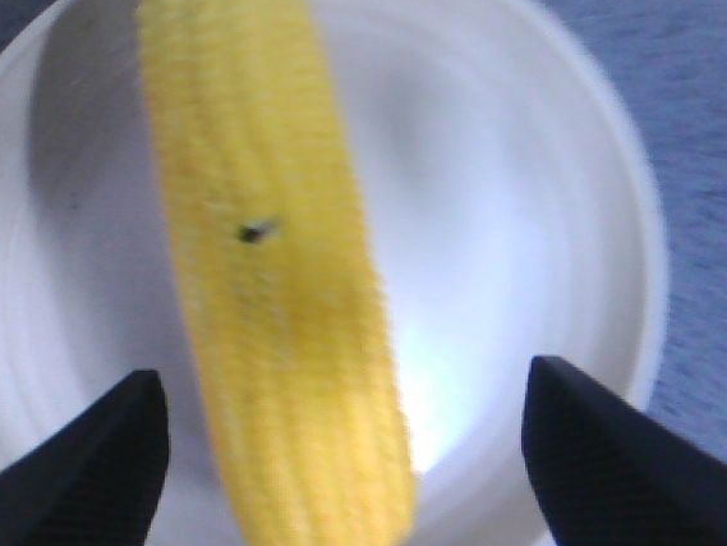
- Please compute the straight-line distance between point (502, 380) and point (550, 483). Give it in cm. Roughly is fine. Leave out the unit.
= 9
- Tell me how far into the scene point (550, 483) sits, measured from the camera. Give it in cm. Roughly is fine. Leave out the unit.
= 11
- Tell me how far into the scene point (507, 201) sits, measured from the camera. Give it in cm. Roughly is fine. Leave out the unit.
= 19
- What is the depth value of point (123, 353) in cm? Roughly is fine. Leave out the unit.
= 19
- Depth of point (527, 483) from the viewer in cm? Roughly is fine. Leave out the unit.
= 19
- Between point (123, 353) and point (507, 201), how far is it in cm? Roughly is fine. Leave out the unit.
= 12
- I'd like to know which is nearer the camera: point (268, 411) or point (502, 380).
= point (268, 411)
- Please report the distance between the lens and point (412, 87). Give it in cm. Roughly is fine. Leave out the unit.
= 18
